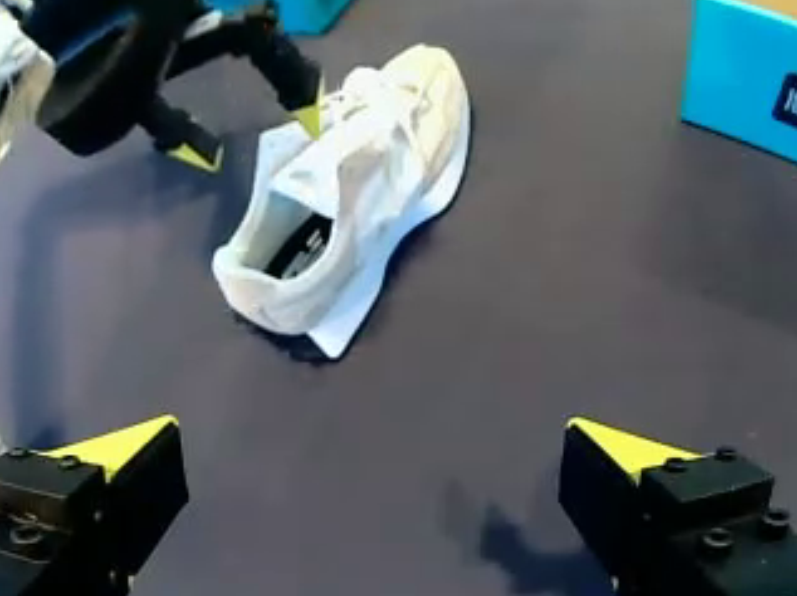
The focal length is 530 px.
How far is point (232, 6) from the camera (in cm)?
63.6
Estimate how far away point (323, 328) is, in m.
0.39
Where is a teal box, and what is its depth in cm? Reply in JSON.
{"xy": [778, 84], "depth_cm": 29.0}
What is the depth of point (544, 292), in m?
0.38
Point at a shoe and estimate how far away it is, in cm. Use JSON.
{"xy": [335, 197], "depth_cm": 36.0}
